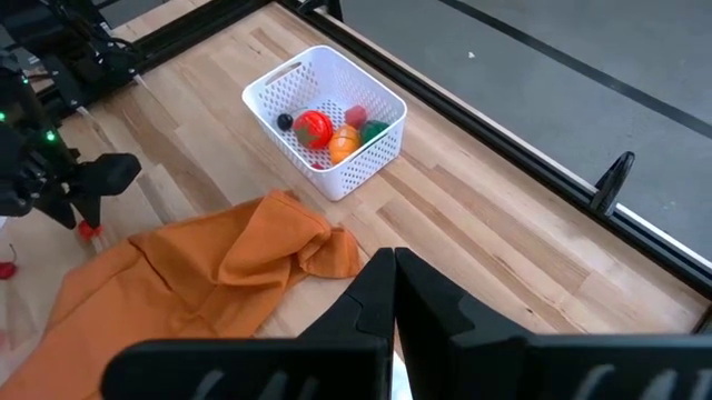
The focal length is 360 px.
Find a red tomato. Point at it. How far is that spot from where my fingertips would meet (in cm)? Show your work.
Where the fingertips would meet: at (399, 262), depth ≈ 10.9 cm
Red tomato: at (313, 123), depth ≈ 49.0 cm
Forward = object depth - fingertip depth = 49.0 - 10.9 = 38.1 cm
Right of the fingertips ≈ -8.0 cm
Down from the fingertips ≈ -12.2 cm
Straight-line distance = √(forward² + right² + down²) = √(38.1² + (-8.0)² + (-12.2)²) = 40.8 cm
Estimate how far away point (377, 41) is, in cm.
197.2
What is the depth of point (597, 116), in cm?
159.6
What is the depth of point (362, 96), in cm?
51.2
